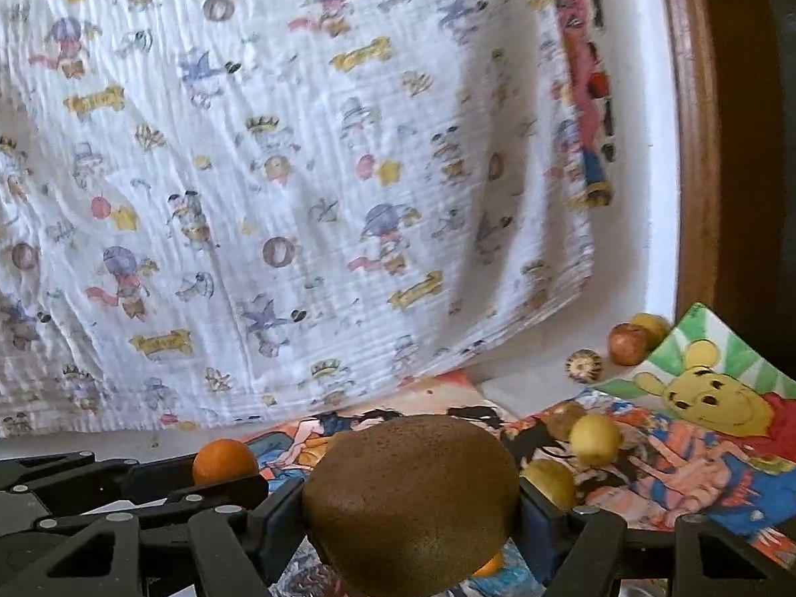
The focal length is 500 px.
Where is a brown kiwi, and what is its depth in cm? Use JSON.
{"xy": [411, 502], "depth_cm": 11.2}
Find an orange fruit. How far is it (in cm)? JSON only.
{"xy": [222, 460], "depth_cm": 22.4}
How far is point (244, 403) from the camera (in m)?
0.574
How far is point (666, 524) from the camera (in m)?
0.411
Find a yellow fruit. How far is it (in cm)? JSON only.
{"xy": [596, 439], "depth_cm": 49.5}
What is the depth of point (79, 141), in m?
0.410
